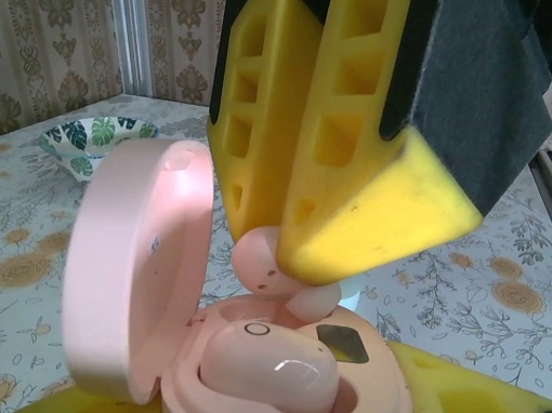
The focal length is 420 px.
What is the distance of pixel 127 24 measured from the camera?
30.65 inches

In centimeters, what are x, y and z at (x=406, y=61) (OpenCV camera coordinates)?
(2.1, -2.3, 6.7)

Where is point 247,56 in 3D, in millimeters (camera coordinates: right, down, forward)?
(-7, -37, 103)

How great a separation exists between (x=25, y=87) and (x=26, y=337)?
49.0 centimetres

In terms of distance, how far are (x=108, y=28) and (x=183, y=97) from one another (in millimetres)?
176

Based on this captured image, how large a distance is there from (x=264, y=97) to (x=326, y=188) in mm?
30

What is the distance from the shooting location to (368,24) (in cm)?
8.1

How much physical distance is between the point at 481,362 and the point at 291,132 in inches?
9.90

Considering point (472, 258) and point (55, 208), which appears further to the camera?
point (55, 208)

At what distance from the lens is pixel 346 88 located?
3.19 inches

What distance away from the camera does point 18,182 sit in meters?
0.470

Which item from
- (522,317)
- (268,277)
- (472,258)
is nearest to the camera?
(268,277)

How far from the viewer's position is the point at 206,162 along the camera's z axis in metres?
0.088

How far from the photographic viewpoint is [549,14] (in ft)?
0.299

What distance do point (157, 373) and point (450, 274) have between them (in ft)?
1.123

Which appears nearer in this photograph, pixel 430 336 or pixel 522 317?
pixel 430 336

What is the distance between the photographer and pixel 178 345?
0.238 ft

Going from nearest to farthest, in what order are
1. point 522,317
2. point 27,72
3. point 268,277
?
point 268,277, point 522,317, point 27,72

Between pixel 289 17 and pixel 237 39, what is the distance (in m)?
0.017

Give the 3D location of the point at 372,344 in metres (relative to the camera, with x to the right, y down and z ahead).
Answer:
(0.018, 0.026, 0.077)

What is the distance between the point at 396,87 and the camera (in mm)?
68

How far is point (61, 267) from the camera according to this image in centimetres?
34.1

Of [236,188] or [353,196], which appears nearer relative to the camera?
[353,196]
